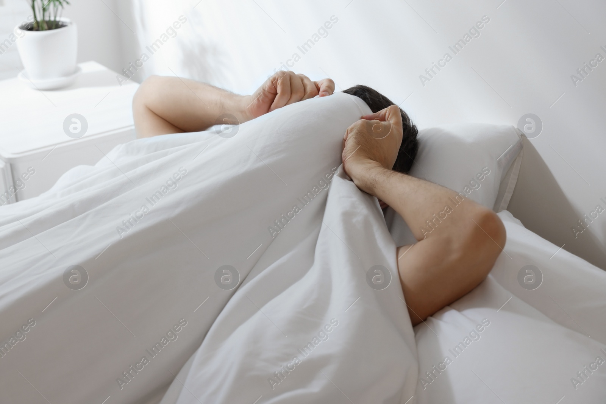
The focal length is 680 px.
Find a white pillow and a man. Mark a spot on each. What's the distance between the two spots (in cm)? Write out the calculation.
White pillow: at (465, 166), depth ~ 121.1 cm
Man: at (366, 168), depth ~ 110.2 cm
Offset in the image plane ~ 18.9 cm
Depth offset = 121.1 - 110.2 = 10.9 cm
Total distance = sqrt(offset in the image plane**2 + depth offset**2) = sqrt(18.9**2 + 10.9**2) = 21.8 cm
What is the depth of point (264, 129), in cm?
112.7
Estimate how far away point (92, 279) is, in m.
0.942
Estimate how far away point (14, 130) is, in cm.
165.4
